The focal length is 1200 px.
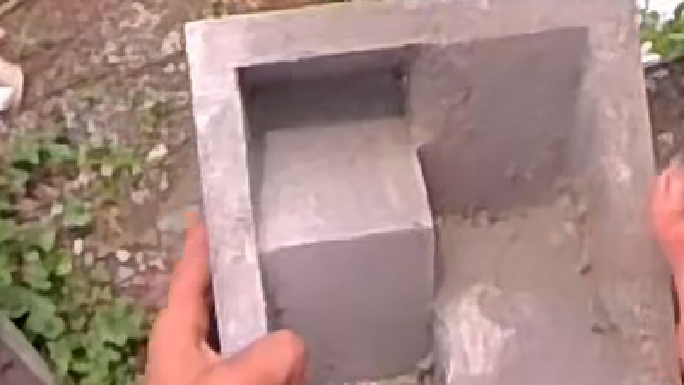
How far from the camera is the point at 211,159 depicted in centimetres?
52.5

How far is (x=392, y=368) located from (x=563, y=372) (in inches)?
3.45

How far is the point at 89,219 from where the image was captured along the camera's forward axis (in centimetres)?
158.6

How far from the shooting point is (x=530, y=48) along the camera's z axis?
20.89 inches

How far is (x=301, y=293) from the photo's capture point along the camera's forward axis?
54.7cm

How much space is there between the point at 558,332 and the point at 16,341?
1080 mm

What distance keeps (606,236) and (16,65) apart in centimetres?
123.2

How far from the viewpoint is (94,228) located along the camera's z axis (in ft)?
5.20

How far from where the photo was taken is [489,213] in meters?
0.59

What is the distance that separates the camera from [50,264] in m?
1.56

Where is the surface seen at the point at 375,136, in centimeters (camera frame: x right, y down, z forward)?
(1.6, -2.6, 55.8)

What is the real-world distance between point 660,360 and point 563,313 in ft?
0.16

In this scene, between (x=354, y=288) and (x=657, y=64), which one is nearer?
(x=354, y=288)

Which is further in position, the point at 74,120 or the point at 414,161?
the point at 74,120

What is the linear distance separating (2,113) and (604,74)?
1222mm

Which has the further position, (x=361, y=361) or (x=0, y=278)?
(x=0, y=278)

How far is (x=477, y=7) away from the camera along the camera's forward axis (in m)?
0.53

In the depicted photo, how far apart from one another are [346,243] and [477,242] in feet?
0.26

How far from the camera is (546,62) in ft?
1.75

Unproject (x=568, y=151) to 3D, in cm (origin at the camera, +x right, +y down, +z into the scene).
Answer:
(10.8, -2.0, 57.1)

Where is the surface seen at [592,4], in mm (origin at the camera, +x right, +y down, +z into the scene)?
(109, -82, 523)
